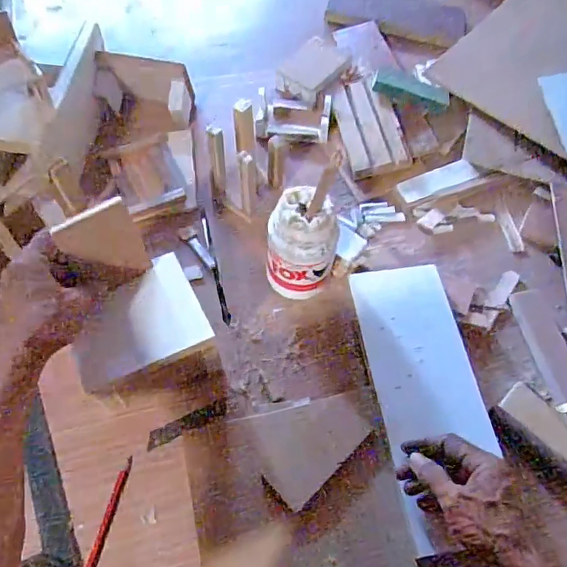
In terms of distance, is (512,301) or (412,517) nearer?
(412,517)

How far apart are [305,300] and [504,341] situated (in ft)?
0.816

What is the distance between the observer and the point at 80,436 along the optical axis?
0.529 metres

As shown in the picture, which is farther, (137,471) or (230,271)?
(230,271)

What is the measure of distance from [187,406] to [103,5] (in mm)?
733

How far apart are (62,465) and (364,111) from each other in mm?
608

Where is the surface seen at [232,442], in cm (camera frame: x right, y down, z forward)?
(-5.3, 16.6, 53.5)

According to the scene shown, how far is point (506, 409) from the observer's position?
549mm

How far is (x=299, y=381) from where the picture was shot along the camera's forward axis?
571mm

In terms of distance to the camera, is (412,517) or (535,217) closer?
(412,517)

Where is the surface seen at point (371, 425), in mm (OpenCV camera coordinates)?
(90, 147, 532)

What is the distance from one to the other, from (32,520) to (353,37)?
836 mm

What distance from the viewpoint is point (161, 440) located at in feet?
1.741

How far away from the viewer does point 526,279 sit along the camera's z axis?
65.9cm

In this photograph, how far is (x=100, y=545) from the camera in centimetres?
49.1

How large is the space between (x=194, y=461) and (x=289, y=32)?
73.2 cm

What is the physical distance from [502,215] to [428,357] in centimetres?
27.9

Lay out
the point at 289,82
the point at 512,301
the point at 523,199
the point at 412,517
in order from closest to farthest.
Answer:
the point at 412,517 < the point at 512,301 < the point at 523,199 < the point at 289,82

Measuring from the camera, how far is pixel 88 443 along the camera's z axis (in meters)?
0.527

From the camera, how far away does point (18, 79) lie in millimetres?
611

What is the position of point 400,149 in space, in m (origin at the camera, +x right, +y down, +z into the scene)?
(0.164, -0.187, 0.719)

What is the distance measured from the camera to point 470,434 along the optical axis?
517 millimetres

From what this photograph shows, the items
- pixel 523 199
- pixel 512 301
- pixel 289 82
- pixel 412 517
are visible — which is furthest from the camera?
pixel 289 82
